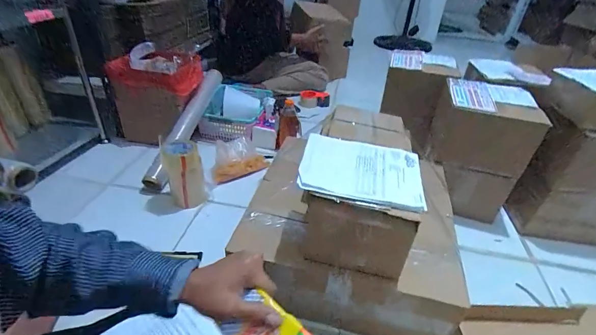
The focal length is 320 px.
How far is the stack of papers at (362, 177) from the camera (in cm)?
56.9
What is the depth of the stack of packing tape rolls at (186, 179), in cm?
94.1
